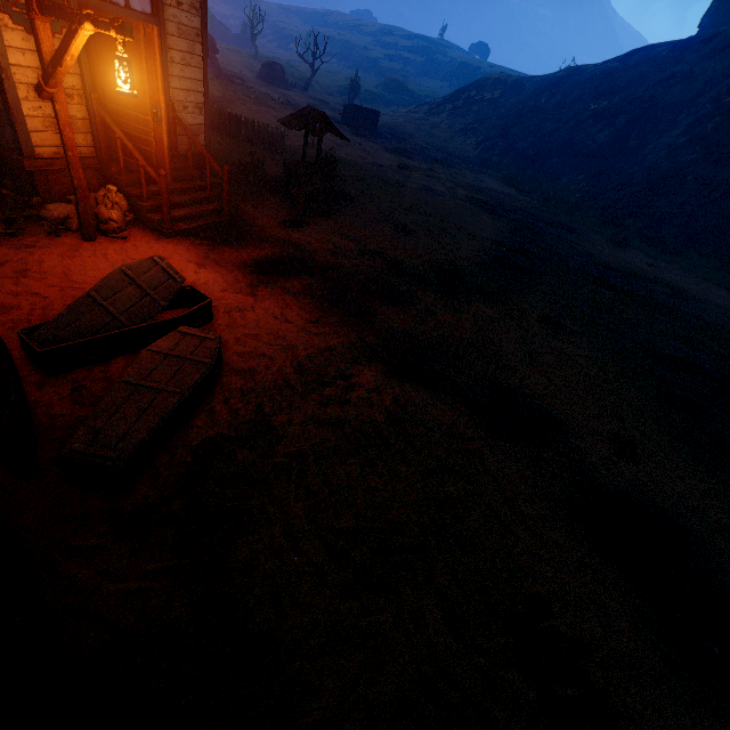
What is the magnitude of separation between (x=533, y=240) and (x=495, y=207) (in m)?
4.81

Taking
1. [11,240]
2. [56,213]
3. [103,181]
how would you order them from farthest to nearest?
[103,181] > [56,213] > [11,240]

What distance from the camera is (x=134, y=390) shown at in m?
3.45

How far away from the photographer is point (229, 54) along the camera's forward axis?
50219mm

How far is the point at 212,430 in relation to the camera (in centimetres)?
371

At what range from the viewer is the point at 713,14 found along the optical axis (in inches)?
1591

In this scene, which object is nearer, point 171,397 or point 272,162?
point 171,397

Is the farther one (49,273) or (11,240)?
(11,240)

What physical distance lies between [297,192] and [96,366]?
6.26 meters

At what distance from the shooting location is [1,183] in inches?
265

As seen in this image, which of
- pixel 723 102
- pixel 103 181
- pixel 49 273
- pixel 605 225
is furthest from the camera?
pixel 723 102

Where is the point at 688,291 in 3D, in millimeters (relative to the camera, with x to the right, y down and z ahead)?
(11586, -2636, 13078)

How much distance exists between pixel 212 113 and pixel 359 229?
12.1 m

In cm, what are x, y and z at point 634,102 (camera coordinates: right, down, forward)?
(2322, -2263, 3142)

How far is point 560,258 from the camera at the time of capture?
12.8m

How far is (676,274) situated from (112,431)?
19.5m

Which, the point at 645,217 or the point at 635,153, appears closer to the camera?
the point at 645,217

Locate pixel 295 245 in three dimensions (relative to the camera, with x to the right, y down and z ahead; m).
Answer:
(-1.55, -2.68, 8.20)

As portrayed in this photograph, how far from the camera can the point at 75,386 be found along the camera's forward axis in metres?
3.82

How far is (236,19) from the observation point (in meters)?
75.4

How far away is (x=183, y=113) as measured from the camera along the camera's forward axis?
26.5 ft

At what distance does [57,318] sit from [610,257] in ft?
57.6

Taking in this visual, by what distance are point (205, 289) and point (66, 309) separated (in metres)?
2.07
